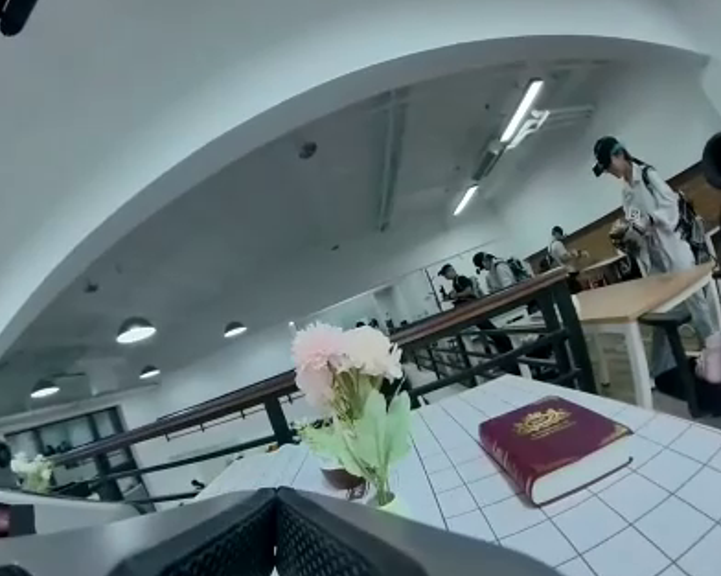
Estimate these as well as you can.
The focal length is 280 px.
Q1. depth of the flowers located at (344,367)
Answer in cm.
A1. Estimated at 23.8 cm.

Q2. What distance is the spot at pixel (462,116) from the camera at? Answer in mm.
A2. Somewhere near 3883 mm.

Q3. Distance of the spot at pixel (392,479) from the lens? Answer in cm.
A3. 45.6 cm from the camera.

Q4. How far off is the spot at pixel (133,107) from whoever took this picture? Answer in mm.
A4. Looks like 1175 mm.

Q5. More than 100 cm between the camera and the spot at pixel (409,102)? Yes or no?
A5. Yes.

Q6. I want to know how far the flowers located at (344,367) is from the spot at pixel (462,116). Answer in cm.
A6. roughly 468.3 cm

